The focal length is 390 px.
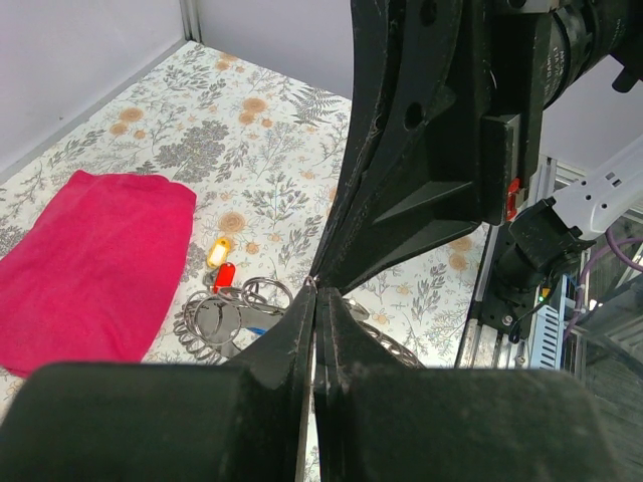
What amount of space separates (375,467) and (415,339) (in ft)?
1.696

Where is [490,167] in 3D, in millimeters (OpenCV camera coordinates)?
(67, -32, 156)

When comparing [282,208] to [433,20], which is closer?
[433,20]

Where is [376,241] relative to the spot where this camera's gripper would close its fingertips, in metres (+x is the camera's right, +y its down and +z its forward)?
(0.026, -0.021, 0.014)

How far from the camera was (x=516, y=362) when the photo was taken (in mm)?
518

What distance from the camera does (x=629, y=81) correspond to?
0.217 meters

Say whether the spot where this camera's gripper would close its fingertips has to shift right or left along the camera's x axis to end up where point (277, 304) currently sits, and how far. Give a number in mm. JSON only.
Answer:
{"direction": "left", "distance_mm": 58}

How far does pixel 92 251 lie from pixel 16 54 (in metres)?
0.321

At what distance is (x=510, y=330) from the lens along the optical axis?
0.532 m

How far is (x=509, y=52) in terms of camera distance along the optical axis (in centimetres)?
13.7

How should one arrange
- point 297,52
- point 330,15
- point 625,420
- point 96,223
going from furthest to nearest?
point 625,420 → point 297,52 → point 330,15 → point 96,223

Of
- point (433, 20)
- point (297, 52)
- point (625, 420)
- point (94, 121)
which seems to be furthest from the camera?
point (625, 420)

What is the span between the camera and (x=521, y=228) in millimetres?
497

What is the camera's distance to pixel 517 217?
1.638 feet

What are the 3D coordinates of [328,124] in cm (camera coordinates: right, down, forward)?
(0.8, -23.2, 73.9)

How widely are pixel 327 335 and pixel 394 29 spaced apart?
11.2 centimetres

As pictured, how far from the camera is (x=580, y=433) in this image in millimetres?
30

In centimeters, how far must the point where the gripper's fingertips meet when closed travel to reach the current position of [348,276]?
2.1

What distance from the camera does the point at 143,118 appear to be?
27.13 inches

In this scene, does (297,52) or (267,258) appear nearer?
(267,258)

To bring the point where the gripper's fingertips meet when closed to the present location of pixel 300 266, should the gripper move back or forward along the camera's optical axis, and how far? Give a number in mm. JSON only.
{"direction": "forward", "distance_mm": 411}

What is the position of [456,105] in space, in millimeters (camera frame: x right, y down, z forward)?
(50, -52, 145)

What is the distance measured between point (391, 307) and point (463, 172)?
0.399 meters

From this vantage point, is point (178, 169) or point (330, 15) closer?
point (178, 169)

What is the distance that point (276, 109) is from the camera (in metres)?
0.744

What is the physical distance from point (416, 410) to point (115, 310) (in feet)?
1.716

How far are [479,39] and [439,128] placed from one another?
0.034 m
